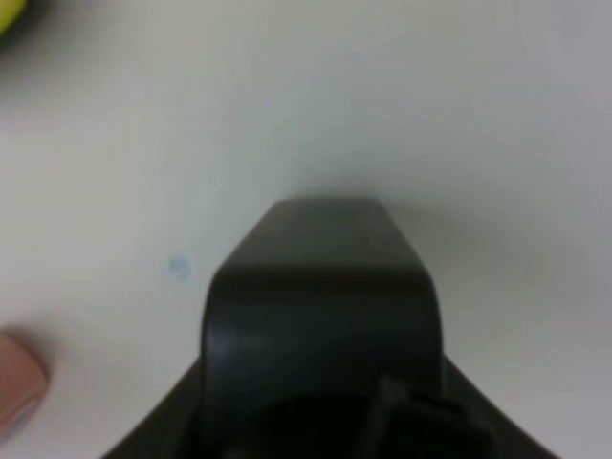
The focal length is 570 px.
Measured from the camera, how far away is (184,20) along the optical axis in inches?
6.58

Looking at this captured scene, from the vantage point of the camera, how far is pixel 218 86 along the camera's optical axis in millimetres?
170

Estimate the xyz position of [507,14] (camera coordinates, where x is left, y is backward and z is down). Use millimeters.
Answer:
(-57, -164, -61)

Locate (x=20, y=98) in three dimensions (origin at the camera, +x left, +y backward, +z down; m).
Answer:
(0.084, -0.173, -0.040)

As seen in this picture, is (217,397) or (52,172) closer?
(217,397)

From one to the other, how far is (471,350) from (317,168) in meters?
0.074

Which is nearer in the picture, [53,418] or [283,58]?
[53,418]

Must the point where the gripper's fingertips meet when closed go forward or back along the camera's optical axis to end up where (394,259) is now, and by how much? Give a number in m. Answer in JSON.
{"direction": "back", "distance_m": 0.027}

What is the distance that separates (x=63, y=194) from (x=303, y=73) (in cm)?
8.1

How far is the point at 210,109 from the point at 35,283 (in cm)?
7.8

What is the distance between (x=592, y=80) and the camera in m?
0.166

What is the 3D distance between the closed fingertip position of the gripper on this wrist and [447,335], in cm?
7.2

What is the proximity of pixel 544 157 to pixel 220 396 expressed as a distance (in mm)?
128

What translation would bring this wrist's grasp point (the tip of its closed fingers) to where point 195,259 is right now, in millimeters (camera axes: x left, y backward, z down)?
(39, -59, -22)

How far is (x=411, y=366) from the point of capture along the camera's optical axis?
0.270ft

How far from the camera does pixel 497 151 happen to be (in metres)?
0.170

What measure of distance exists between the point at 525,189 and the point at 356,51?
6.4 centimetres

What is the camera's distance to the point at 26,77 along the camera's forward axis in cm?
17.2

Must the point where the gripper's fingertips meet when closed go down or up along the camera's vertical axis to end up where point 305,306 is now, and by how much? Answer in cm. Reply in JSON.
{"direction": "up", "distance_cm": 2.0}

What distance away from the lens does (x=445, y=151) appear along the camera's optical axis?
0.559ft

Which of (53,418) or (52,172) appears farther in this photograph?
(52,172)

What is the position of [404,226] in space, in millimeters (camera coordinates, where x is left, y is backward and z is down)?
(-30, -175, -2)

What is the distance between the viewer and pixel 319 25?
16.6cm

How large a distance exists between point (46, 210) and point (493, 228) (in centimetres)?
13.6

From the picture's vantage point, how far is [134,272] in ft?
0.592
